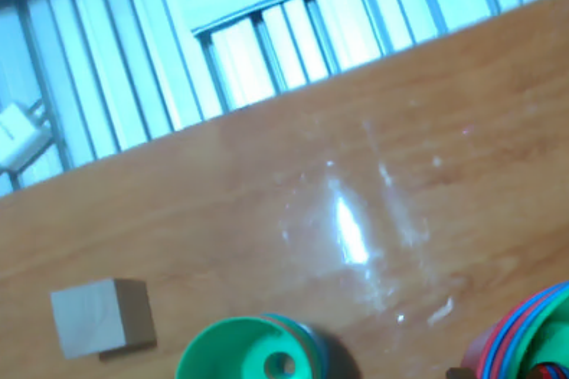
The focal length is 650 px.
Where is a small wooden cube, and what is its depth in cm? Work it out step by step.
Location: (102, 317)
Edge pixels: (96, 281), (109, 349)
Apparent size = √((109 − 96)² + (349 − 281)²) = 69 px
Actual size ≈ 4.8 cm
Distance = focal length × actual size ÷ apparent size = 650 × 4.8 ÷ 69 = 45.2 cm
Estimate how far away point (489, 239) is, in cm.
49.4
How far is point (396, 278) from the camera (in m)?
0.497
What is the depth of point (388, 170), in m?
0.505
